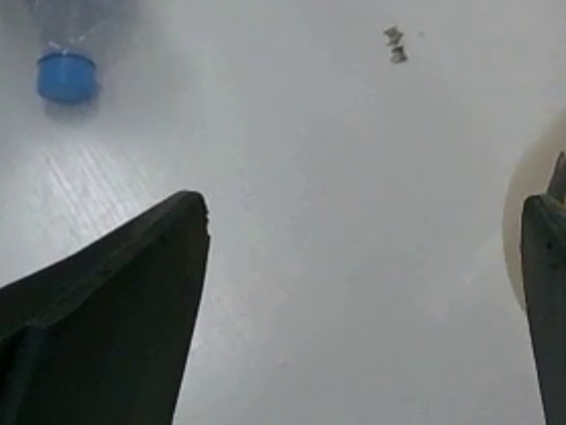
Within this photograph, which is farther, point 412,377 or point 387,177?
point 387,177

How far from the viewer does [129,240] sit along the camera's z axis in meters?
0.119

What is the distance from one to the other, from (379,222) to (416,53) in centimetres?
12.9

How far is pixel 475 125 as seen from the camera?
52.9 centimetres

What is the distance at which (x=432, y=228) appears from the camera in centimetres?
50.0

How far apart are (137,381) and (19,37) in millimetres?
454

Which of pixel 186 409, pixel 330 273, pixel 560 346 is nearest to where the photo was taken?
pixel 560 346

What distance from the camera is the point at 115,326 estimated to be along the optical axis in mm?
105

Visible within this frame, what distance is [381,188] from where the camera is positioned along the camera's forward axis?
0.507m

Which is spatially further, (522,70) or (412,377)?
(522,70)

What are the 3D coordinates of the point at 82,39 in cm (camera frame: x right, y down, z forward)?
(-12.2, -10.7, 50.0)

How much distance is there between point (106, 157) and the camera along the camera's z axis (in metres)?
0.499

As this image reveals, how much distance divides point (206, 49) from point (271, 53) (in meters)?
0.043

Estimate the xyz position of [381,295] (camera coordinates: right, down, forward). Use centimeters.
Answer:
(5.9, 4.9, 48.3)

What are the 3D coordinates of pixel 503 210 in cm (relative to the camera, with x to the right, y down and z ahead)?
(14.2, -0.1, 50.7)

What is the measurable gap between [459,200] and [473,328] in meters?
0.082

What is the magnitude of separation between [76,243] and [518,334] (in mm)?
264

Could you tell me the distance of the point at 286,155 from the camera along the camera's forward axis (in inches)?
20.05

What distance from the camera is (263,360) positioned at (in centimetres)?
46.5

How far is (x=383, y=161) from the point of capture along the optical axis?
51.3cm

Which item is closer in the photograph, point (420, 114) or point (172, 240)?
point (172, 240)

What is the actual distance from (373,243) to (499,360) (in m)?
0.102

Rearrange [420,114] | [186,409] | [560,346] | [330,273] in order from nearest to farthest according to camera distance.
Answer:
[560,346] < [186,409] < [330,273] < [420,114]
